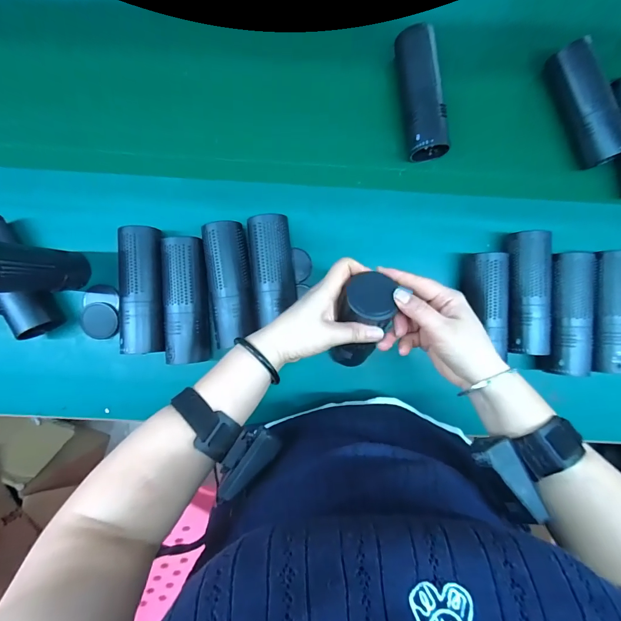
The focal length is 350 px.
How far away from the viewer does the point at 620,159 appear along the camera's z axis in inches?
20.51

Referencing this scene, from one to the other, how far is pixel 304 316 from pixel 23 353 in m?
0.441

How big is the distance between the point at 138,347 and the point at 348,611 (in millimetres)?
398

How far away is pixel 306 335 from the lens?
0.343m

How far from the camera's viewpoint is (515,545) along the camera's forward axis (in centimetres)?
17.1

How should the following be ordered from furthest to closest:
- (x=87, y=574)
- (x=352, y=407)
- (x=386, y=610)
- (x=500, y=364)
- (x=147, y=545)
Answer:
(x=352, y=407) > (x=500, y=364) > (x=147, y=545) > (x=87, y=574) > (x=386, y=610)

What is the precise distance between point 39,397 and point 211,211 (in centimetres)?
49.9

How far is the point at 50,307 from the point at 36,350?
72 mm

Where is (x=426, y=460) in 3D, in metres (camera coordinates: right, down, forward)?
(0.099, 0.128, 0.303)

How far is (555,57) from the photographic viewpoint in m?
0.499

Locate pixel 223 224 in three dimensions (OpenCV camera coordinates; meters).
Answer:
(-0.111, -0.110, 0.455)

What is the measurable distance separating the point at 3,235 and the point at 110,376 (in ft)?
0.774

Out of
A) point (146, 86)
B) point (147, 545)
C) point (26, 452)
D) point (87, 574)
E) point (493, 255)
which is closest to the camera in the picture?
point (87, 574)

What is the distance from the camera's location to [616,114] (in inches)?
18.75

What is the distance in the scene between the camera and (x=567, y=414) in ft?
4.657

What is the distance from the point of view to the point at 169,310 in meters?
0.454

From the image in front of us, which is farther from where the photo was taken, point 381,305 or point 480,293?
point 480,293

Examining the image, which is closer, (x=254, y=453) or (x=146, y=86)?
(x=254, y=453)

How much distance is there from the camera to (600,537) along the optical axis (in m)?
0.270

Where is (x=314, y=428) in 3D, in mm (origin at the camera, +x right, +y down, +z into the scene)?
(4, 127, 381)

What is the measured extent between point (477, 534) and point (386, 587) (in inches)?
2.18

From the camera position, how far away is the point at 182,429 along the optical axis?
0.294 m

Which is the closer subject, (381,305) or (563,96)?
(381,305)
